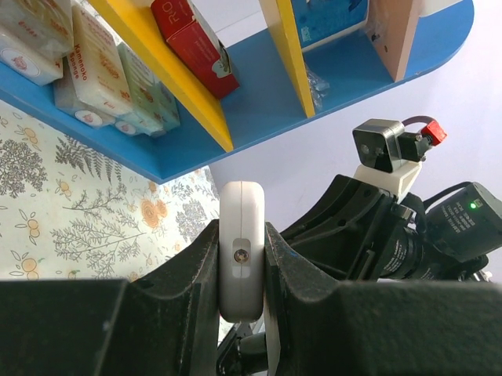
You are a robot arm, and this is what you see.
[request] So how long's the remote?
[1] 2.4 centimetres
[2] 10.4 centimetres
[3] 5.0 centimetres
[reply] [3] 5.0 centimetres
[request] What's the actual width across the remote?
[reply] 1.6 centimetres
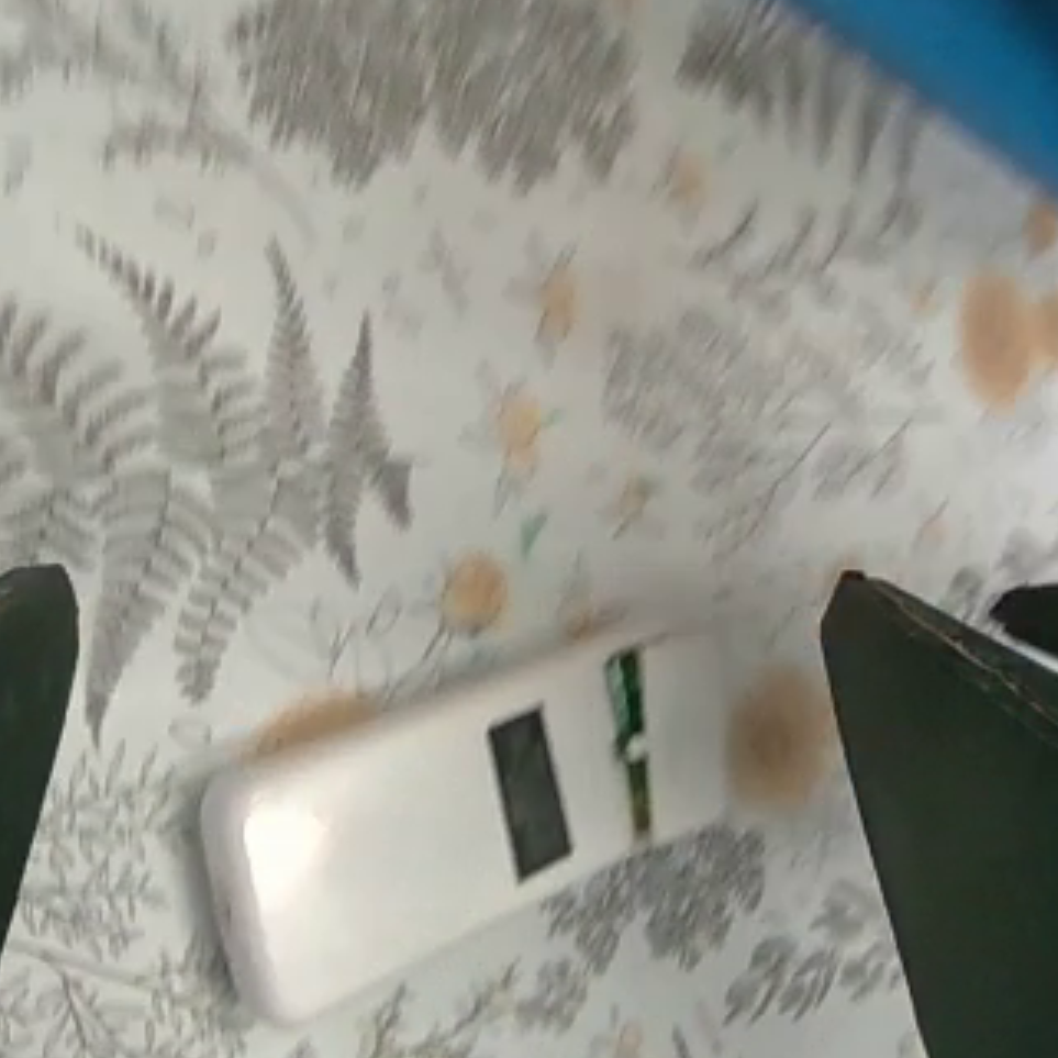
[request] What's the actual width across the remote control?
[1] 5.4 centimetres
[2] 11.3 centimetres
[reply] [1] 5.4 centimetres
